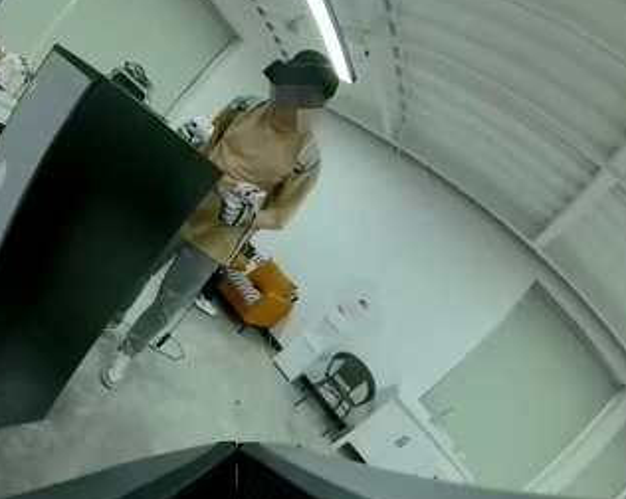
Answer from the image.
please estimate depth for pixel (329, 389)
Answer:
About 9.3 feet
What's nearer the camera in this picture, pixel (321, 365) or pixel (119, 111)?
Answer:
Pixel (119, 111)
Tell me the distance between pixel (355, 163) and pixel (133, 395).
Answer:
About 11.6 feet
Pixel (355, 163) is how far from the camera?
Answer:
About 12.7 feet
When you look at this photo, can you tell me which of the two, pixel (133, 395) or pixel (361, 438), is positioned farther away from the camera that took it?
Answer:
Pixel (361, 438)
